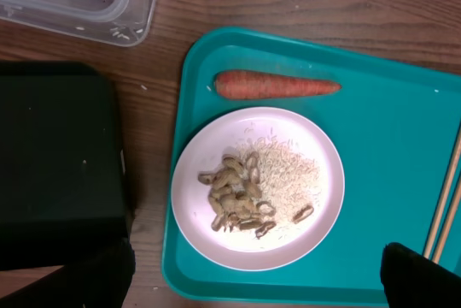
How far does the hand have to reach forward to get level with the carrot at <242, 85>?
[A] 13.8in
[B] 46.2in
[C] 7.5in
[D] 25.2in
C
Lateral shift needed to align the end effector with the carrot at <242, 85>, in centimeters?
1.5cm to the left
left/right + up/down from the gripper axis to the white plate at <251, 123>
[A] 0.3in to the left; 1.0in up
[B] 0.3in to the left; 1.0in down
B
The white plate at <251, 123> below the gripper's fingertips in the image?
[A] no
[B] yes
A
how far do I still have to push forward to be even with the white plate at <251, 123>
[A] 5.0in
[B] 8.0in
B
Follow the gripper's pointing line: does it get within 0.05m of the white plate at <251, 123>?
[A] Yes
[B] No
A
